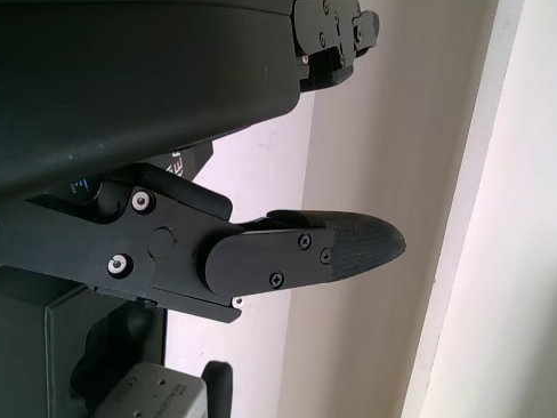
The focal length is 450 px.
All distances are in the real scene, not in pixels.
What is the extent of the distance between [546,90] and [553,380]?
47.0 cm

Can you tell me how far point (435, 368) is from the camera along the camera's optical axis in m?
0.748

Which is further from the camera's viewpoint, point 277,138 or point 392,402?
point 392,402

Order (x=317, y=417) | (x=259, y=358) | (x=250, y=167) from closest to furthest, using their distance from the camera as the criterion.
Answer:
(x=250, y=167) < (x=259, y=358) < (x=317, y=417)

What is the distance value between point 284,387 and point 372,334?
0.567ft

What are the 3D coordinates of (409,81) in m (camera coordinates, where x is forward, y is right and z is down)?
(0.605, 0.175, -0.171)

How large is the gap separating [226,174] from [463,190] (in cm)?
37.0

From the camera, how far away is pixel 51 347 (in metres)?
0.151

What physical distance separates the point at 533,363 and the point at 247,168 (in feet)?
2.041

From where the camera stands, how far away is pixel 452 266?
62.9 cm

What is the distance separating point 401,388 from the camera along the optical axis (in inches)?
28.22

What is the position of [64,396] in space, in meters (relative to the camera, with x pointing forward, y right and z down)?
(0.162, -0.079, 0.070)

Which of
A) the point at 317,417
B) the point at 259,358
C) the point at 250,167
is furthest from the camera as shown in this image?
the point at 317,417

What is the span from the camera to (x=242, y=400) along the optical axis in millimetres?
536

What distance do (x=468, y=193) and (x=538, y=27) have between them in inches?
9.21

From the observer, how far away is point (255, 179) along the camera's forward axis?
441 mm

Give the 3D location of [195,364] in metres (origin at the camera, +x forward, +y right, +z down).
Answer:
(0.372, -0.069, 0.130)

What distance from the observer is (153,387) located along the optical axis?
0.193 meters

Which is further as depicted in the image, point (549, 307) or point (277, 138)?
point (549, 307)

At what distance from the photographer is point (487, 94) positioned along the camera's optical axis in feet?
1.850

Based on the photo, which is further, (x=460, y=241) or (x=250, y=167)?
(x=460, y=241)

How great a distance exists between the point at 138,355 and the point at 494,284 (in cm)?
63.3

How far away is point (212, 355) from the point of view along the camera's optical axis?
40.7 centimetres
